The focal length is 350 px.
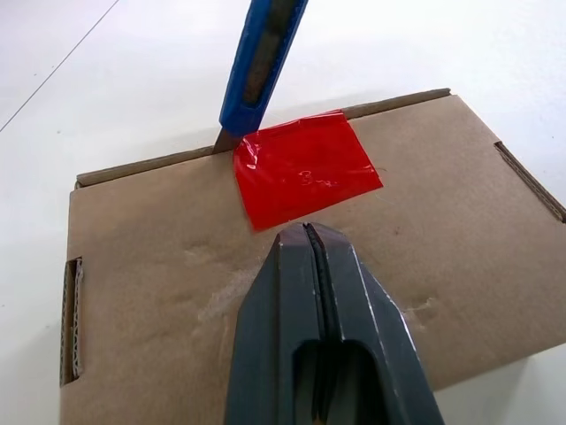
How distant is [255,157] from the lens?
0.395ft

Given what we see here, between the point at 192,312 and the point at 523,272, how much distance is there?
92 millimetres

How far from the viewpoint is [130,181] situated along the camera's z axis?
120 mm

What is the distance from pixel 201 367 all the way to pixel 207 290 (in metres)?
0.020

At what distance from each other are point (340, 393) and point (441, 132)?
0.338 ft

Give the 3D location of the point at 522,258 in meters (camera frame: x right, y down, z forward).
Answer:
(0.069, 0.013, 0.098)

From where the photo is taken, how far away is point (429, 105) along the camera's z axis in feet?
0.443

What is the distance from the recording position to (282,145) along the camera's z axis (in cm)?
12.2

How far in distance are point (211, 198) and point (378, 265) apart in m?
0.056

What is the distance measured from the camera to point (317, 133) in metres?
0.125

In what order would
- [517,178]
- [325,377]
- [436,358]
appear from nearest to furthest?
[325,377], [436,358], [517,178]

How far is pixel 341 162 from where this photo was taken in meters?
0.119

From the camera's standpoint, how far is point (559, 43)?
243 millimetres

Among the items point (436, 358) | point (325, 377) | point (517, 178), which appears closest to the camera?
point (325, 377)

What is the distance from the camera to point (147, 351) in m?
0.088

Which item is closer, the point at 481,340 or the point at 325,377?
the point at 325,377

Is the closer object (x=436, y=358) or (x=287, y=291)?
(x=287, y=291)

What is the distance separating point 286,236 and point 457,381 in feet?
0.177

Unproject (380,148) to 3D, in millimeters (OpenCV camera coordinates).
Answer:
(35, -23, 123)

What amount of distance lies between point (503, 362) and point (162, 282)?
3.59 inches

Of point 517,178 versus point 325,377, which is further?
point 517,178

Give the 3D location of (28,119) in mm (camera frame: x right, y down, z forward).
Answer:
(-170, -63, 232)

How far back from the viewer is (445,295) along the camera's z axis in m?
0.093
